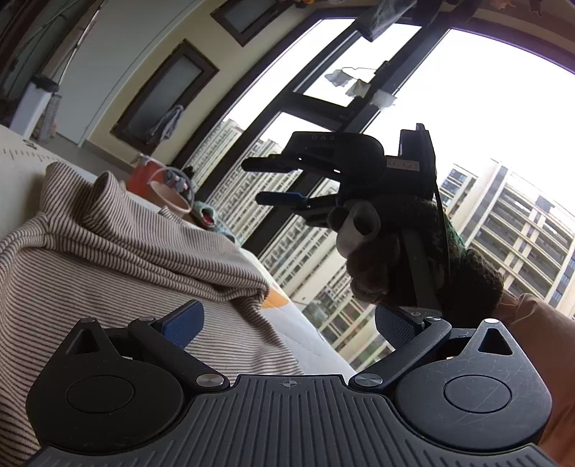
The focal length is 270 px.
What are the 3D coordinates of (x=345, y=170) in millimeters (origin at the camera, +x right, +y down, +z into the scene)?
(46, -56, 212)

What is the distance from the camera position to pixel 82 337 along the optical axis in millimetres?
70

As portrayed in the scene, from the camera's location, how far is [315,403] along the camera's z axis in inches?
2.01

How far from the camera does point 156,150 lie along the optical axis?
6.539ft

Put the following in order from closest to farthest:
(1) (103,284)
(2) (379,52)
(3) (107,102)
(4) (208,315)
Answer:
(1) (103,284) < (4) (208,315) < (2) (379,52) < (3) (107,102)

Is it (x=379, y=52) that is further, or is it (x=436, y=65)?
(x=379, y=52)

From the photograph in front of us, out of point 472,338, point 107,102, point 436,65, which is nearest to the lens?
point 472,338

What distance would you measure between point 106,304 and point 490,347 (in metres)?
0.217

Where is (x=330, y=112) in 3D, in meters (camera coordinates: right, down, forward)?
(0.222, -0.672, 1.303)

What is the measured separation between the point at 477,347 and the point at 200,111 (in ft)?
7.937

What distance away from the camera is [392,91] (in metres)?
1.171

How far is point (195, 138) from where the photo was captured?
2122mm

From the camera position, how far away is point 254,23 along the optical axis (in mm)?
1781

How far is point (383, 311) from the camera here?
12.6cm

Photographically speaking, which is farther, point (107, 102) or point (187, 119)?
point (187, 119)

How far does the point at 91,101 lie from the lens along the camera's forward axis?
4.602 feet

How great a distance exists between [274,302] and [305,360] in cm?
11.3

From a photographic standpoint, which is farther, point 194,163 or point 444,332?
point 194,163

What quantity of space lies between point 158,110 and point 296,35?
1.424 m

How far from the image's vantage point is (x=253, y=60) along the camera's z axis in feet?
6.575

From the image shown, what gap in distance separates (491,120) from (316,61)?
1.229 m

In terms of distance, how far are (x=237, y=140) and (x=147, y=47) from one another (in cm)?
109.9

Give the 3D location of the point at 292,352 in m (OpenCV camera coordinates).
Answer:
(0.004, 0.134, 0.296)
